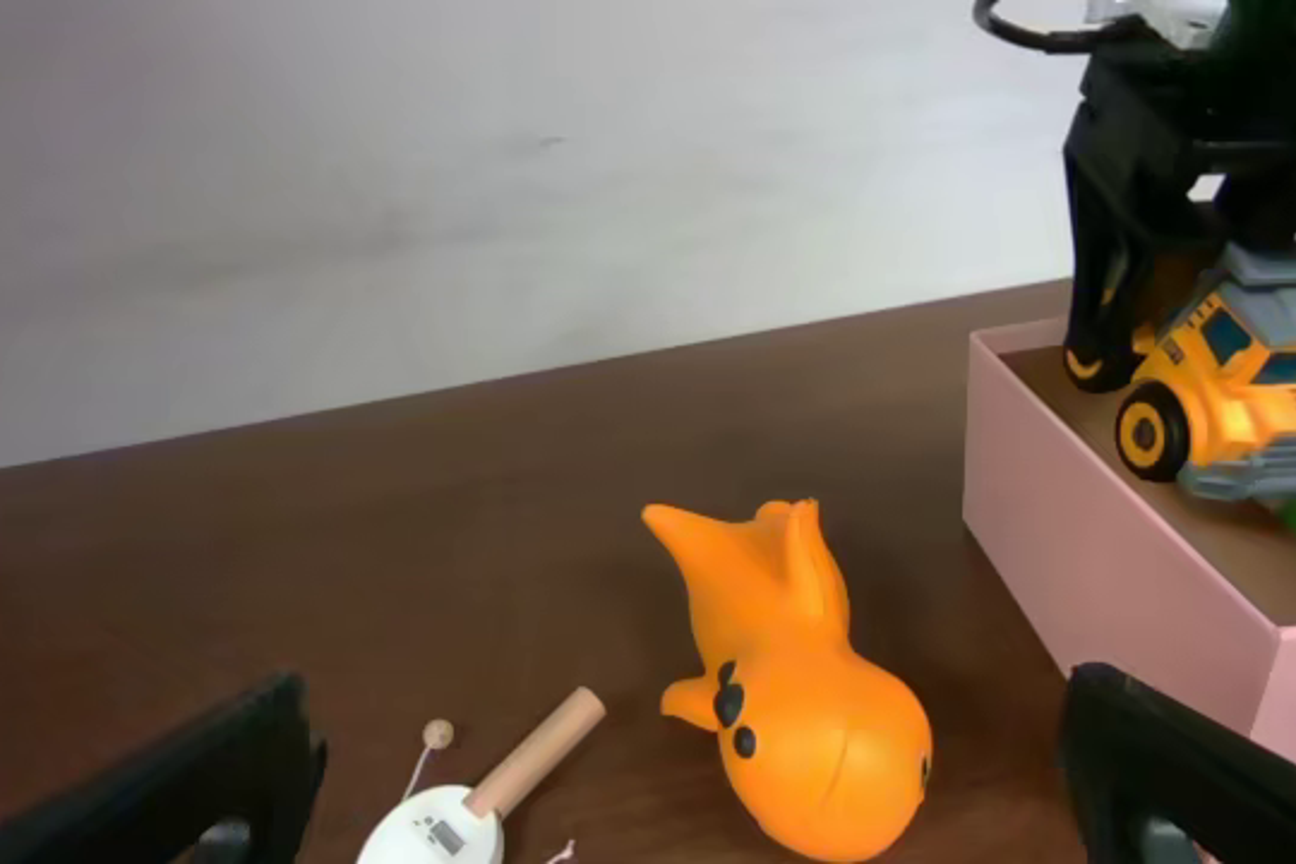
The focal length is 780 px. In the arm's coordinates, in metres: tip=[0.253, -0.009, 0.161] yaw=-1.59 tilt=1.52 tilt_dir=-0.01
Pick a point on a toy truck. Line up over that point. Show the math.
Toy truck: at (1239, 418)
Going straight down, the gripper lands: below the picture
Error right in the picture ~ 0.153 m
Error up in the picture ~ 0.135 m
Picture right, in the arm's axes = (cos(yaw), sin(yaw)) = (cos(-1.59), sin(-1.59)) = (-0.019, -1.000)
Picture up, in the arm's axes = (-sin(yaw), cos(yaw)) = (1.000, -0.019)
Move = error right * picture right + error up * picture up = 0.153 * (-0.019, -1.000) + 0.135 * (1.000, -0.019) = (0.132, -0.156) m
New position = tip + move = (0.253, -0.009) + (0.132, -0.156) = (0.385, -0.165) m
Distance to move = sqrt(0.132**2 + (-0.156)**2) = 0.204 m
Already lined up (within 0.02 m)? 0.204 >= 0.02, so no
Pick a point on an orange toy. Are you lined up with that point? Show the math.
Orange toy: at (814, 716)
Going straight down, the gripper lands: below the picture
Error right in the picture ~ 0.019 m
Error up in the picture ~ 0.089 m
Picture right, in the arm's axes = (cos(yaw), sin(yaw)) = (cos(-1.59), sin(-1.59)) = (-0.019, -1.000)
Picture up, in the arm's axes = (-sin(yaw), cos(yaw)) = (1.000, -0.019)
Move = error right * picture right + error up * picture up = 0.019 * (-0.019, -1.000) + 0.089 * (1.000, -0.019) = (0.089, -0.021) m
New position = tip + move = (0.253, -0.009) + (0.089, -0.021) = (0.342, -0.030) m
Distance to move = sqrt(0.089**2 + (-0.021)**2) = 0.091 m
Lined up (within 0.02 m)? 0.091 >= 0.02, so no
